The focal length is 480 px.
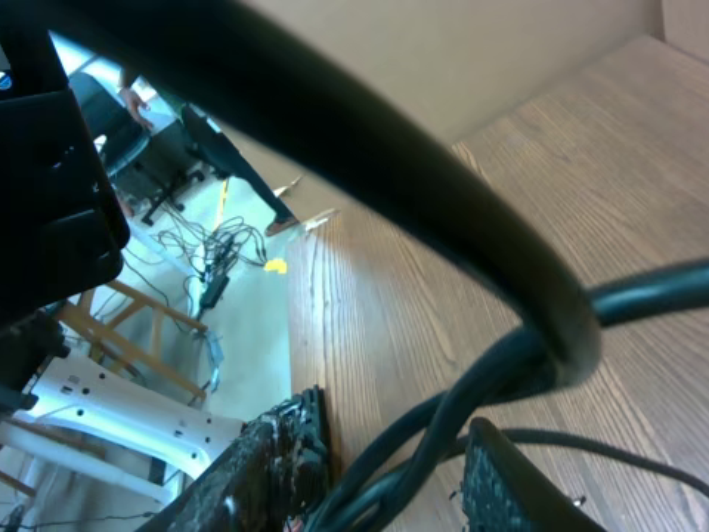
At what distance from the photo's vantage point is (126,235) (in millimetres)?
135

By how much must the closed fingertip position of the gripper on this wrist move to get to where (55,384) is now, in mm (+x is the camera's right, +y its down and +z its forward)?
(-260, 67, 328)

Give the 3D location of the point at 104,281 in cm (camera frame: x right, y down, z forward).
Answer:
(-6.6, 0.4, 13.1)

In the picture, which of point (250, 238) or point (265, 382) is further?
point (250, 238)

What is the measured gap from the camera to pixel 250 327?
236.5cm

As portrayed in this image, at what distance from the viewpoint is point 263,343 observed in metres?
2.232

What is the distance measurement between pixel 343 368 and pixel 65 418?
1.255 feet

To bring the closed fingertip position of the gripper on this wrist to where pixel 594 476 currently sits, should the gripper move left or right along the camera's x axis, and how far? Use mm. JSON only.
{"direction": "right", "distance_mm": 232}

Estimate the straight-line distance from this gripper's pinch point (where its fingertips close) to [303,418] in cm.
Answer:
60.8

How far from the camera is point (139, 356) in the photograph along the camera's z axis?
211.6 centimetres

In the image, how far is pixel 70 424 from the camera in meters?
0.433

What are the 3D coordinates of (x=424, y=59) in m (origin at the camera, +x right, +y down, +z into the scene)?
(0.125, -0.365, 0.839)

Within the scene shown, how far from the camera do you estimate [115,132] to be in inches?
139.36

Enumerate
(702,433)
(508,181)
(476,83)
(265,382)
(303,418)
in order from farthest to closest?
(265,382) > (476,83) > (508,181) > (303,418) > (702,433)

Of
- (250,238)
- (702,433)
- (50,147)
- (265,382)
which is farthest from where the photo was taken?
(250,238)

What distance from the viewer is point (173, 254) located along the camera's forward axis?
10.289 ft

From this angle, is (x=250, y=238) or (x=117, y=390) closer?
(x=117, y=390)

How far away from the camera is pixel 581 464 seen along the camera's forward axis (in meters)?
0.472

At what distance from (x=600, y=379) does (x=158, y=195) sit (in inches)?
151.01

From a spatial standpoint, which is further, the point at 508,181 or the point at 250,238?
the point at 250,238

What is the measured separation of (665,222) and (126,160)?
11.962ft

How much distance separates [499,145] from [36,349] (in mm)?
750

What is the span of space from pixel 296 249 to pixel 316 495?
538mm

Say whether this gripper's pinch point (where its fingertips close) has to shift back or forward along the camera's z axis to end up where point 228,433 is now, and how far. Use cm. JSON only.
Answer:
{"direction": "forward", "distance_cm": 40.2}

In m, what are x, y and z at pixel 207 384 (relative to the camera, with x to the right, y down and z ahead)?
(-0.674, 0.548, 2.258)

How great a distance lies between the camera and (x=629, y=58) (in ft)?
2.677

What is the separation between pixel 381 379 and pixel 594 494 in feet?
1.007
